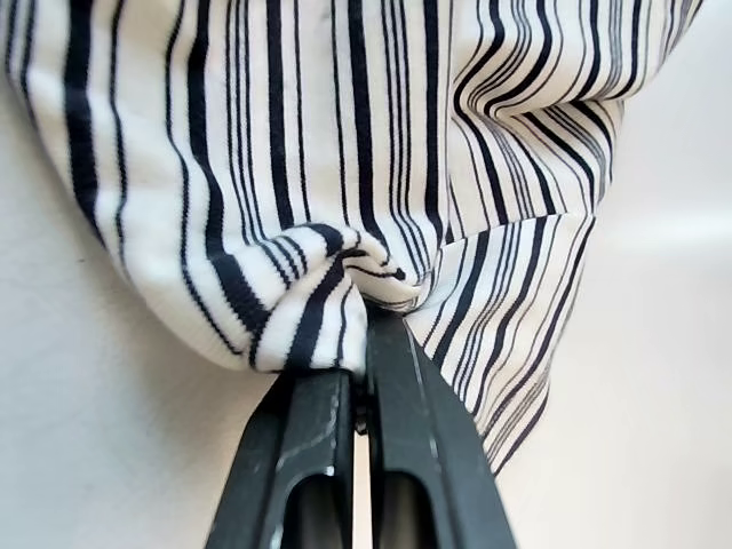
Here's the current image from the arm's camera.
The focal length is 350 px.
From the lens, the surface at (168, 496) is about 8.7 centimetres away.
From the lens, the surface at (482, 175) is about 11.4 centimetres away.
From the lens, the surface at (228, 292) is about 6.5 centimetres away.
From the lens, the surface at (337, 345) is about 6.4 centimetres away.
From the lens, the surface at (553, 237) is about 12.9 centimetres away.
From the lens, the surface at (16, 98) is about 6.8 centimetres away.
